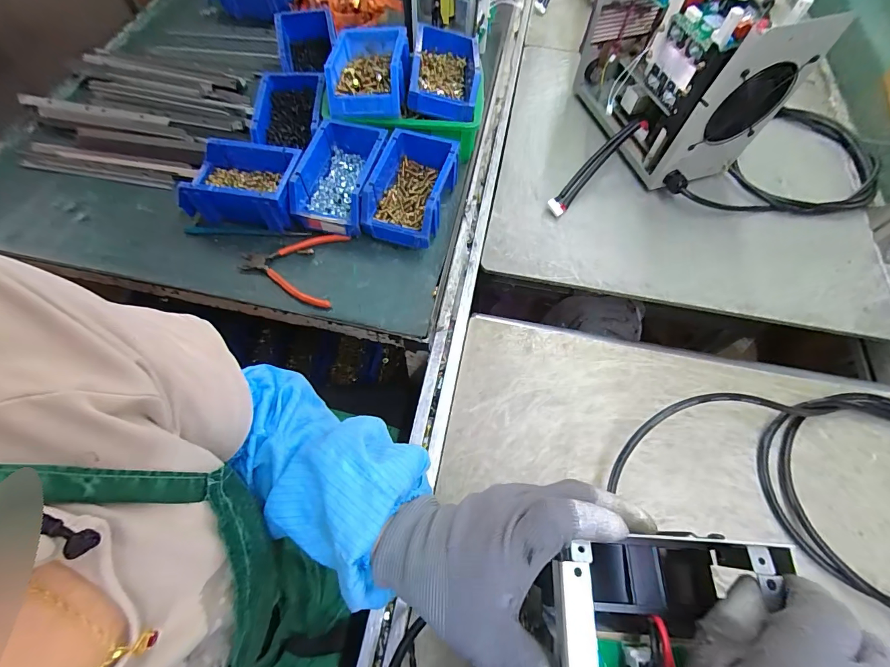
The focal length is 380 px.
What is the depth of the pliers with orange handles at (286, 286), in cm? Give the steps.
Endpoints: (241, 268), (350, 237)
True size ~ 15.8 cm
Apparent size = sqrt((350 - 241)**2 + (268 - 237)**2) = 113 px
Distance from the camera = focal length * true size / apparent size = 380 * 15.8 / 113 = 53.1 cm
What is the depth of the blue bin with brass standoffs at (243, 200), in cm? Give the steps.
Endpoints: (178, 185), (288, 198)
True size ~ 16.0 cm
Apparent size = sqrt((288 - 178)**2 + (198 - 185)**2) = 111 px
Distance from the camera = focal length * true size / apparent size = 380 * 16.0 / 111 = 54.8 cm
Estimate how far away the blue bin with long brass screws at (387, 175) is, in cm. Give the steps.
Endpoints: (429, 135), (387, 242)
True size ~ 16.8 cm
Apparent size = sqrt((429 - 387)**2 + (242 - 135)**2) = 115 px
Distance from the camera = focal length * true size / apparent size = 380 * 16.8 / 115 = 55.5 cm
